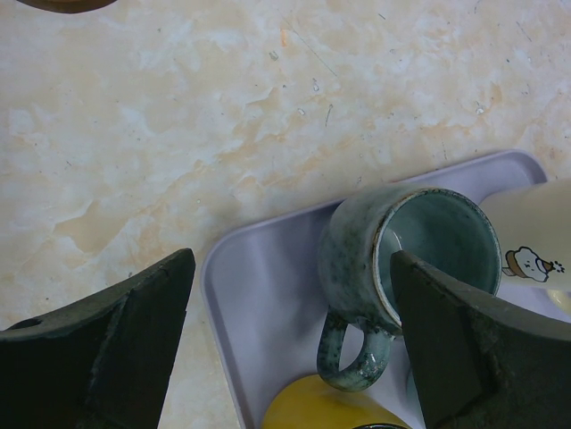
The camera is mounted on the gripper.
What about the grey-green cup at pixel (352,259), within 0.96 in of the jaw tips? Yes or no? No
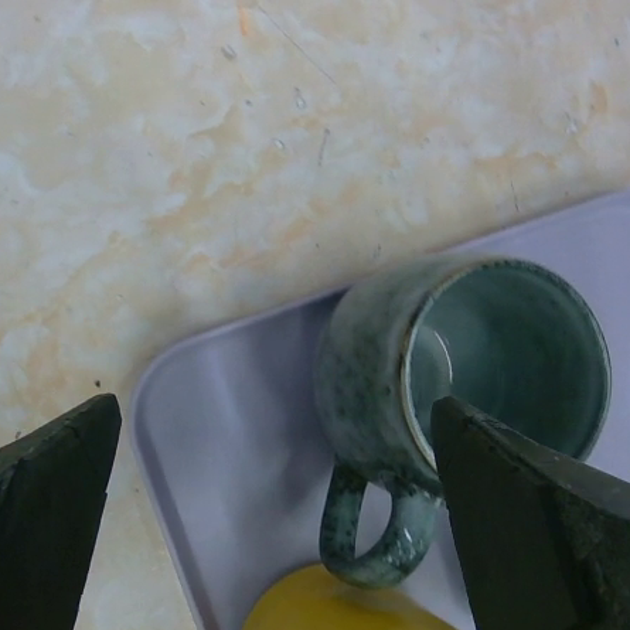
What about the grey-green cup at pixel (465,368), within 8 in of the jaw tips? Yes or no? Yes
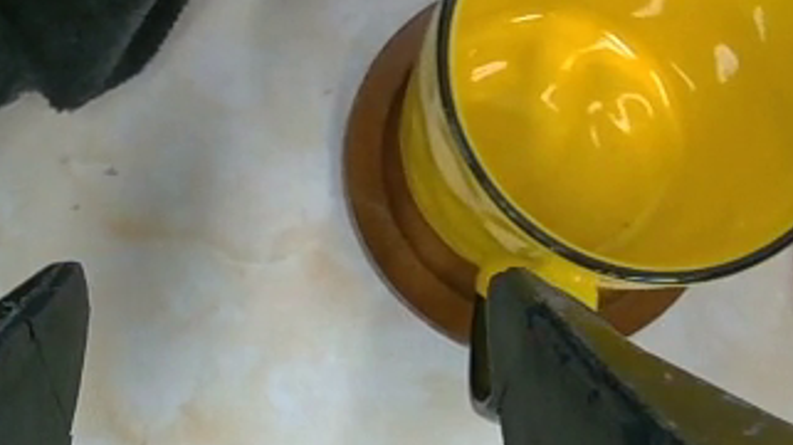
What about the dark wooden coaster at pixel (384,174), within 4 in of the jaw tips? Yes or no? No
